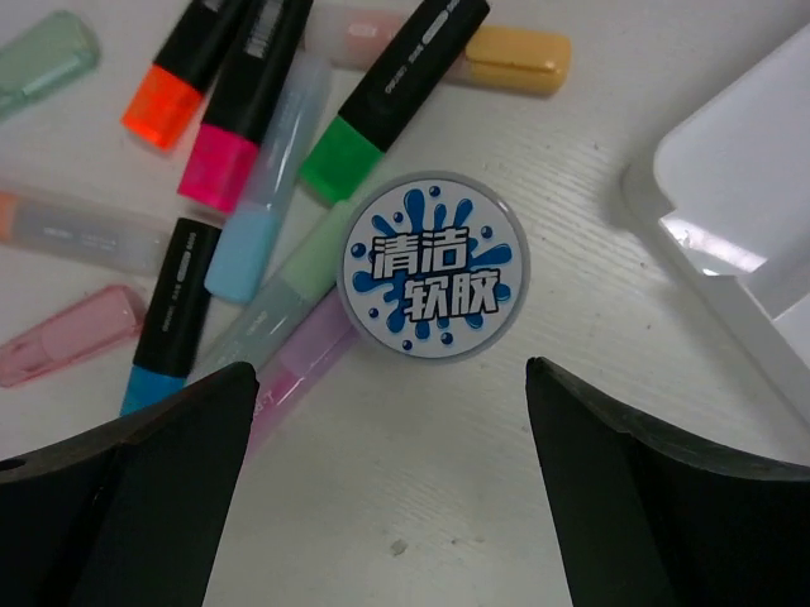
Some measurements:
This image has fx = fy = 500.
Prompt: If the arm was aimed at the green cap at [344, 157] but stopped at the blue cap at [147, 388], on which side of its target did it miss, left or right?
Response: Left

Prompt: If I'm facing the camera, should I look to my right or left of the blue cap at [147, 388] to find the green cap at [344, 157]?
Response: Left

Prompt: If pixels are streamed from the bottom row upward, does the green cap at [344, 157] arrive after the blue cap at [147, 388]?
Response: Yes

